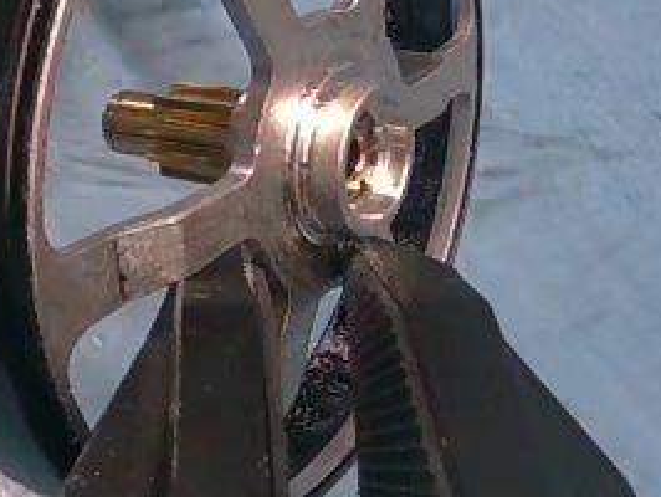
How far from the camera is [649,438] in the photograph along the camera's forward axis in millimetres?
213

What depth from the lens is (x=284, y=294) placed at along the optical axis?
0.354 ft

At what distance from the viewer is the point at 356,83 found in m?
0.11

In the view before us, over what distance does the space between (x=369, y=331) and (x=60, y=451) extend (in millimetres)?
30

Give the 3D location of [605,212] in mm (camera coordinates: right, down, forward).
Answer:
(63, -9, 238)

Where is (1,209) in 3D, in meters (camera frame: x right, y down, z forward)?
(-0.027, -0.003, 0.077)

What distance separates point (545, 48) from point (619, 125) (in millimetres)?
27

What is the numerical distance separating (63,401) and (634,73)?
0.702ft

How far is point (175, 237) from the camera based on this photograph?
9.9 centimetres

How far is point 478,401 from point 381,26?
0.192 ft

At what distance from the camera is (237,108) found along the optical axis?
0.11 meters

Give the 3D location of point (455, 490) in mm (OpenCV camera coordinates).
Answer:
(8, 16, 68)

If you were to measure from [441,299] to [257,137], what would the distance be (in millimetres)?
29

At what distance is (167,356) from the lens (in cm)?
7.8

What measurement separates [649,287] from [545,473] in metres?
0.17

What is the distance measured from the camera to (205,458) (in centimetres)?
6.9

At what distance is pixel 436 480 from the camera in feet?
0.23

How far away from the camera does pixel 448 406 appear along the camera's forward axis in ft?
0.25
